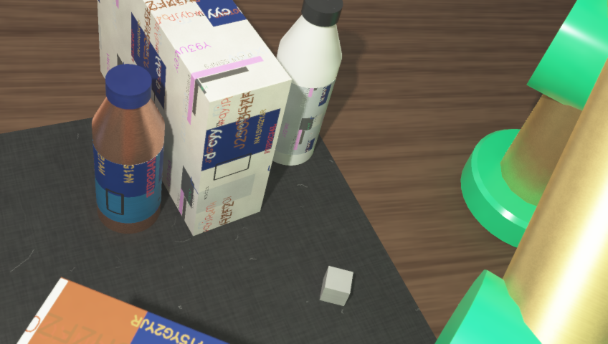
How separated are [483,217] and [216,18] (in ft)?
0.975

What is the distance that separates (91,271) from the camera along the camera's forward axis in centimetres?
53.3

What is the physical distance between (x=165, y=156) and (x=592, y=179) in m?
0.330

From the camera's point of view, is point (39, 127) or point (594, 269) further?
point (39, 127)

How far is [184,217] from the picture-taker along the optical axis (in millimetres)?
574

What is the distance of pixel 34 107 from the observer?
0.623 metres

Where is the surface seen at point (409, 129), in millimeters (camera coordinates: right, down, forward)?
(105, -43, 697)

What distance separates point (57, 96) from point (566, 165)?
449 millimetres

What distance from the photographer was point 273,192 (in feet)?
2.014

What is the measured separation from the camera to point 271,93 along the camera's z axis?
47.8 centimetres

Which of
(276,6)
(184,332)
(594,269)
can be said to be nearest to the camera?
(184,332)

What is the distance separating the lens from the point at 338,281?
0.545 meters

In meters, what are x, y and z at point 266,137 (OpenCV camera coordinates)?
(-0.028, -0.026, 0.516)

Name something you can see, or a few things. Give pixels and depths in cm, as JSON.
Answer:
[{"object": "bottle", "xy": [310, 77], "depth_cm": 55.2}]

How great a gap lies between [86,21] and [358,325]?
40.9 centimetres

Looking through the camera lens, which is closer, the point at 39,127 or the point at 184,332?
the point at 184,332

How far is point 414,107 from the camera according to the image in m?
0.719

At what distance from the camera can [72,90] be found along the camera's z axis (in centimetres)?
64.5
